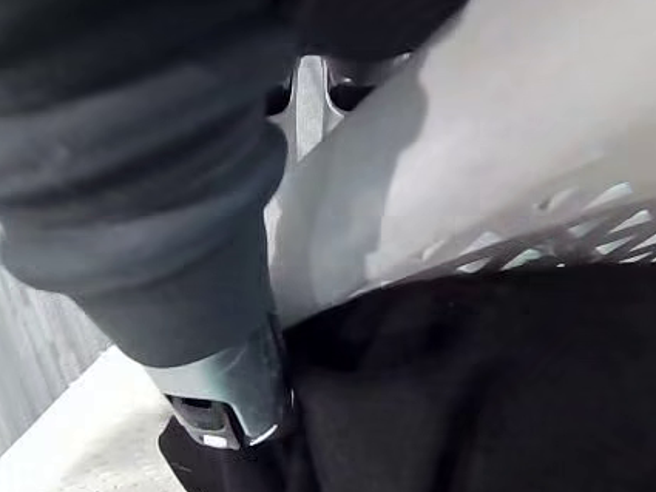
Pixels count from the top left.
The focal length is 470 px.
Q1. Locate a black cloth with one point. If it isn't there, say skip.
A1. (530, 460)

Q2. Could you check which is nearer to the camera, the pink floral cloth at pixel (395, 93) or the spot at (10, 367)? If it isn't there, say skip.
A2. skip

